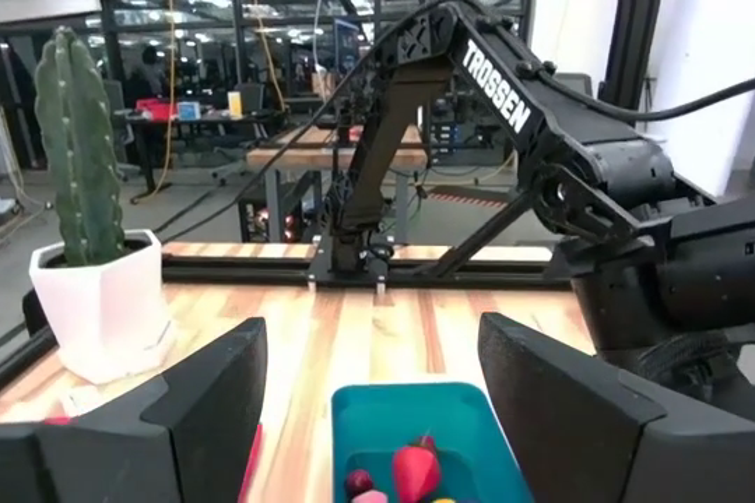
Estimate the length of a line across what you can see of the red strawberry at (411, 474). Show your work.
Physical span ≈ 3.6 cm
Opposite edges: (393, 474), (439, 474)
Span in pixels = 439 − 393 = 46 px
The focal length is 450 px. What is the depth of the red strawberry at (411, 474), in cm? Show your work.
Distance = focal length × physical span ÷ span in pixels = 450 × 3.6 ÷ 46 = 35.2 cm
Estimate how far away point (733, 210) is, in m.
0.226
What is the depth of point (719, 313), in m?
0.226
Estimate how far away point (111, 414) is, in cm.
6.1
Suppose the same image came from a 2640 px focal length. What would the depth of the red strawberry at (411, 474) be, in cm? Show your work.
Distance = focal length × physical span ÷ span in pixels = 2640 × 3.6 ÷ 46 = 206.6 cm
